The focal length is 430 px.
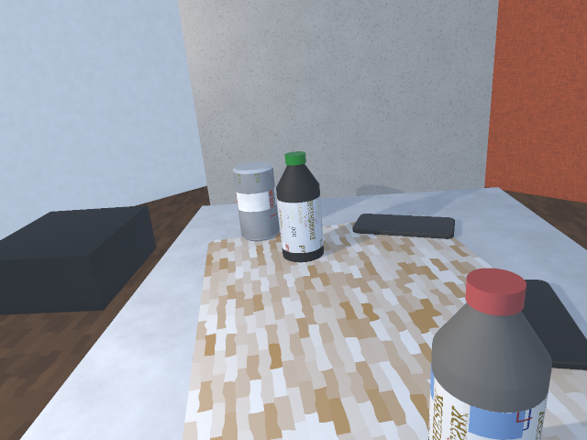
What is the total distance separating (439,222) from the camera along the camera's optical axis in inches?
27.57

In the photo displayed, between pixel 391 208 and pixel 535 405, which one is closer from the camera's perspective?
pixel 535 405

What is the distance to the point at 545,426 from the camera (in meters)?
0.325

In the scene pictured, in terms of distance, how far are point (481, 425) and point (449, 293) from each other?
29.0 centimetres

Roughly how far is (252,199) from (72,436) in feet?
1.335

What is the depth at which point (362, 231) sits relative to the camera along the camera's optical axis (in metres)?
0.700

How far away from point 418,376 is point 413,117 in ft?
2.216

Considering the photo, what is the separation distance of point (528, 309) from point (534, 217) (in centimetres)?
31.1

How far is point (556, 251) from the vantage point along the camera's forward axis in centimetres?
58.9

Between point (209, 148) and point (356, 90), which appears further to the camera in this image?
point (209, 148)

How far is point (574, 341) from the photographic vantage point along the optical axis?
0.400m

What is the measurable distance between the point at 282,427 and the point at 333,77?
2.447 feet

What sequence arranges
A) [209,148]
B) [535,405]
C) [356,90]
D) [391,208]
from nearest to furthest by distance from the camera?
1. [535,405]
2. [391,208]
3. [356,90]
4. [209,148]

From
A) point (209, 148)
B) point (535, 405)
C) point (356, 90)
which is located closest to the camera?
point (535, 405)

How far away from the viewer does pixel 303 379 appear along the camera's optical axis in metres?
0.395

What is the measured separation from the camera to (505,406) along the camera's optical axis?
226 millimetres

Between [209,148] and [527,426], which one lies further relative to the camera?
[209,148]

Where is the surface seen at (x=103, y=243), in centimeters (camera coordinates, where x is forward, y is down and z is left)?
(197.7, 10.9, 88.5)

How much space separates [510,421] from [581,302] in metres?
0.319

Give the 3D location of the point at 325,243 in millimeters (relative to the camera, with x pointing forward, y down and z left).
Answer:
(680, 37, -51)

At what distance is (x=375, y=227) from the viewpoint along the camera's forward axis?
2.301 feet

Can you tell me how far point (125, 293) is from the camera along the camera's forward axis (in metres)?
2.079

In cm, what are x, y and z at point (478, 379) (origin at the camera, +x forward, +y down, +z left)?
(22.7, 8.6, -9.9)
